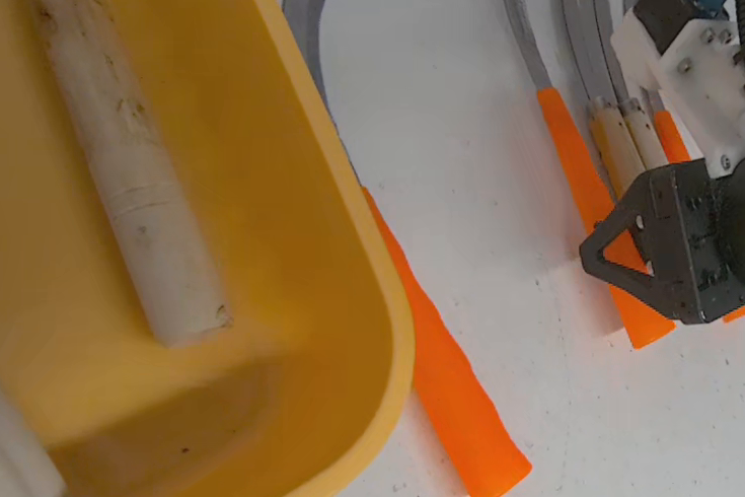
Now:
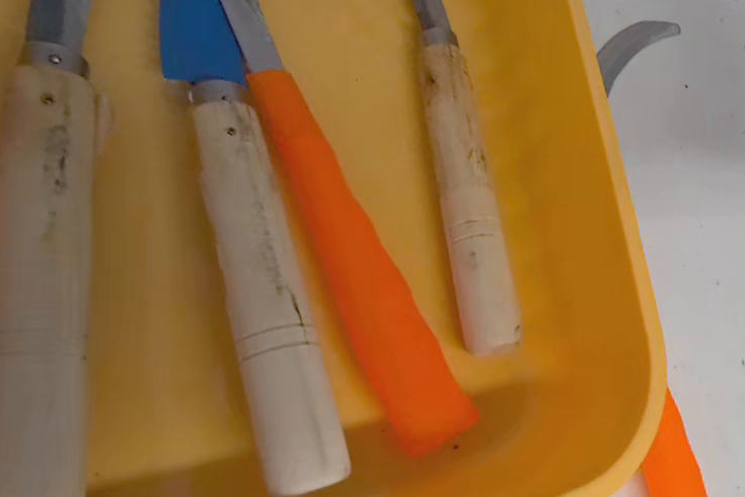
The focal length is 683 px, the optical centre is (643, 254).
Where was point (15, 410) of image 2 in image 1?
out of view
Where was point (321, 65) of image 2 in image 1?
out of view
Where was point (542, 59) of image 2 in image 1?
out of view
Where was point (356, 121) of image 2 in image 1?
out of view
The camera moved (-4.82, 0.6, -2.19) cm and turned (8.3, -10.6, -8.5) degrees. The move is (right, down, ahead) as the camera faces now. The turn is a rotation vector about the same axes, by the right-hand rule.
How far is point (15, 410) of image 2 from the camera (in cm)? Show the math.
Same point in image 1: out of view, so can't triangulate
Depth by eye ≈ 18.3 cm
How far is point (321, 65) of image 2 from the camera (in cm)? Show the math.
Same point in image 1: out of view, so can't triangulate
Depth by eye ≈ 27.7 cm
